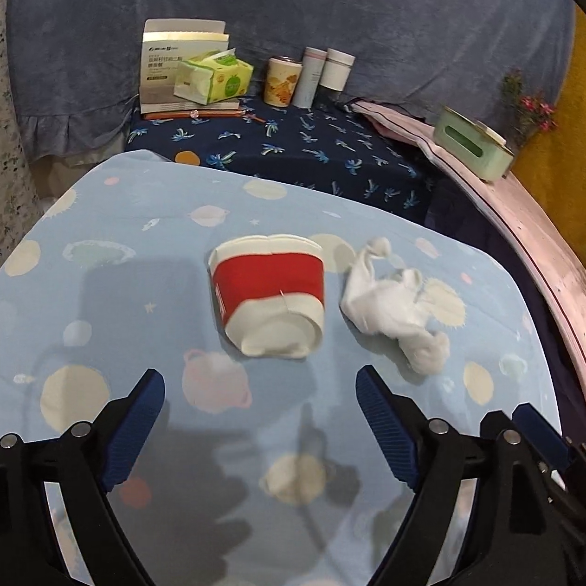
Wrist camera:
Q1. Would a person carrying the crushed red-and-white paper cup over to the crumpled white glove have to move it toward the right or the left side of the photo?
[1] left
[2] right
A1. [2]

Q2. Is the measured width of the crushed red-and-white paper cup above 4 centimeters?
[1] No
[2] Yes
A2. [2]

